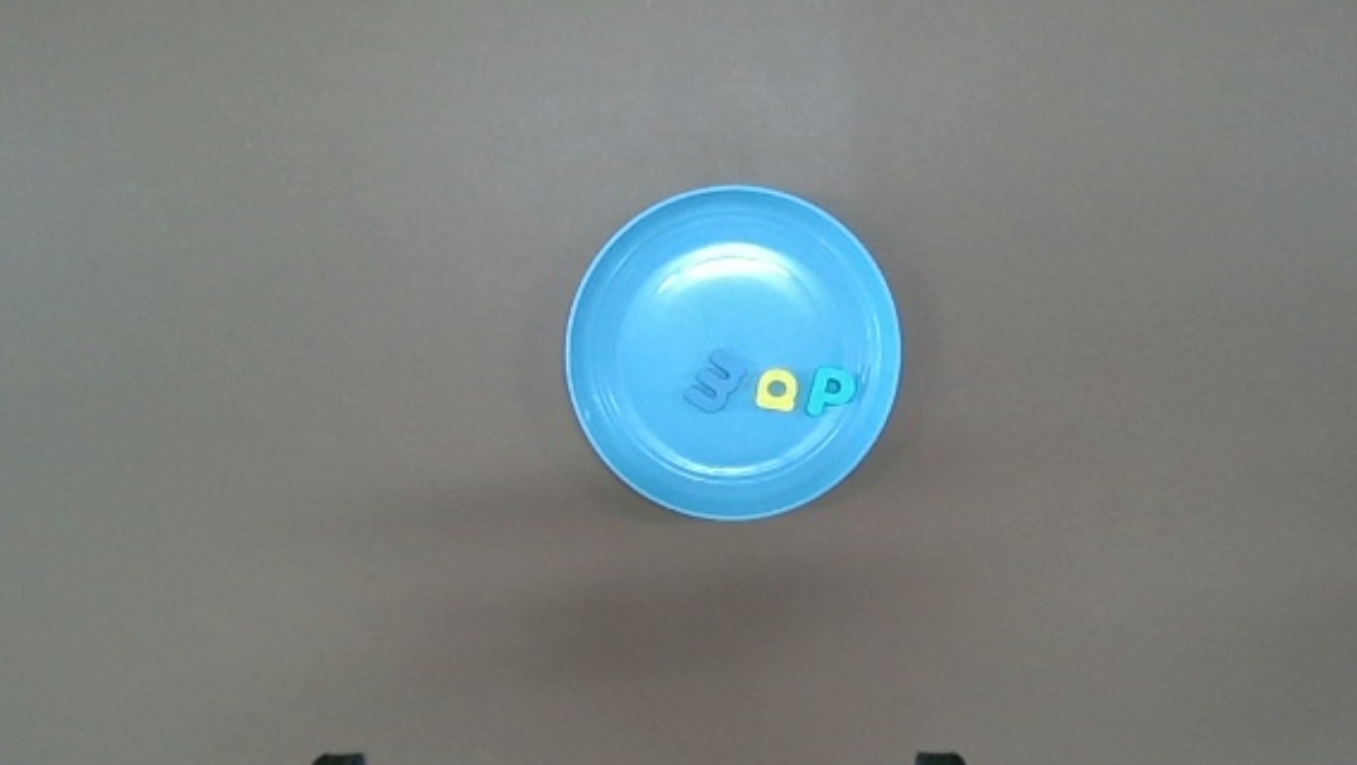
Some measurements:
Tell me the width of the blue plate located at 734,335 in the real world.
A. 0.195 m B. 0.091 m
A.
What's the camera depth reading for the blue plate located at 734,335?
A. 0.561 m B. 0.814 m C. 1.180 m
A.
